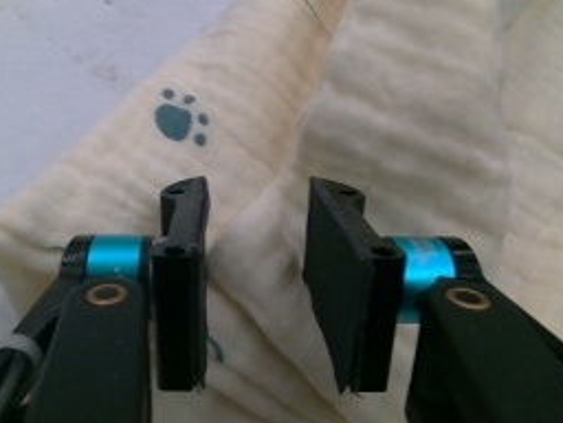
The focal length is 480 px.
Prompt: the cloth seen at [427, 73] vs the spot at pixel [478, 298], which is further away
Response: My answer is the cloth seen at [427, 73].

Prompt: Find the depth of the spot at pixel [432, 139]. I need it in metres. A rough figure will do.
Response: 0.12 m.

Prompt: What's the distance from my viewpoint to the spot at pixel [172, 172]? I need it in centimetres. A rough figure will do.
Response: Somewhere near 11 cm.

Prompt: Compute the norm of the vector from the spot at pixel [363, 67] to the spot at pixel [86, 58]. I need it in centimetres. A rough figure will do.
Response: ~8 cm

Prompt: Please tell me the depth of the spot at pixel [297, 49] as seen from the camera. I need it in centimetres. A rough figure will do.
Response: I'd say 16 cm.

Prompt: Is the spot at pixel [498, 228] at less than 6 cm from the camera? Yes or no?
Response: no

